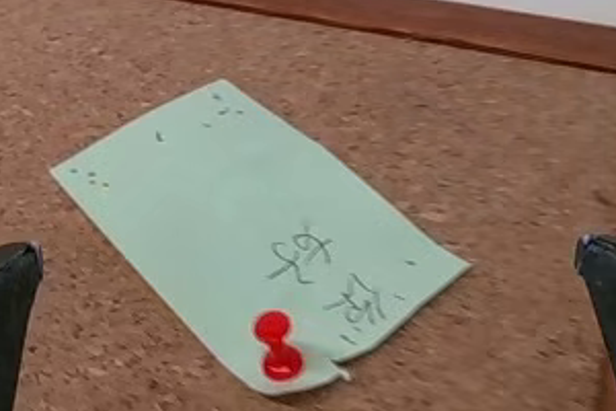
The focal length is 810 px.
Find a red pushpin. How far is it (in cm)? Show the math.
Pixel: (280, 346)
Edge pixels: (265, 314), (289, 380)
Size in the image = √((289 - 265)² + (380 - 314)²) = 70 px
True size ≈ 1.4 cm
Depth = focal length × true size / size in the image = 810 × 1.4 / 70 = 16.2 cm
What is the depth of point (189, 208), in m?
0.179
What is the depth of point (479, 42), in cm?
21.1
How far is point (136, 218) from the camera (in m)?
0.177
